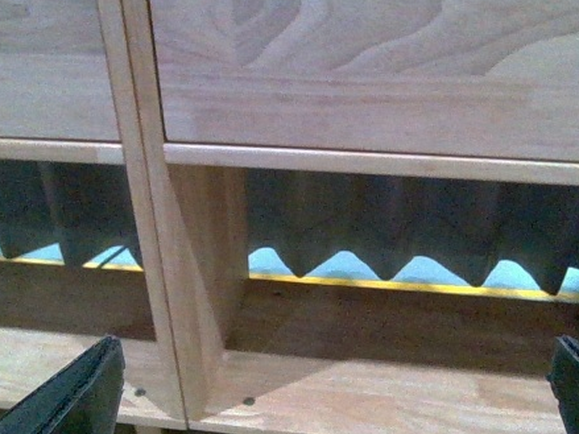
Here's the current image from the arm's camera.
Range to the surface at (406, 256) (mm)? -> It's roughly 835 mm from the lens.
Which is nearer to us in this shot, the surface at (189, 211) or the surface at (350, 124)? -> That's the surface at (350, 124).
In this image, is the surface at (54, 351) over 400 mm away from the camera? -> Yes
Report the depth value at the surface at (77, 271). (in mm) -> 919 mm or so.
